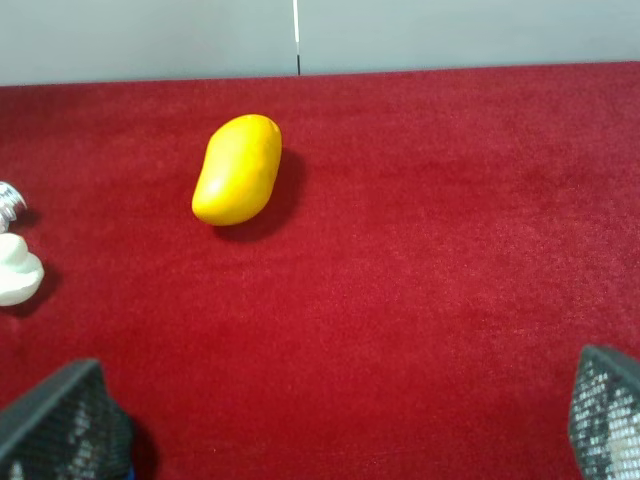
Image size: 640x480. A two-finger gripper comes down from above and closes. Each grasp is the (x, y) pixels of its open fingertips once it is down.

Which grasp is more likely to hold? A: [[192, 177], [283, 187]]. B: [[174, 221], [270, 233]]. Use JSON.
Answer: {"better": "A", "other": "slips"}

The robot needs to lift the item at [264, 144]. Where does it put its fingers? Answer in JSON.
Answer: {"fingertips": [[196, 171], [285, 177]]}

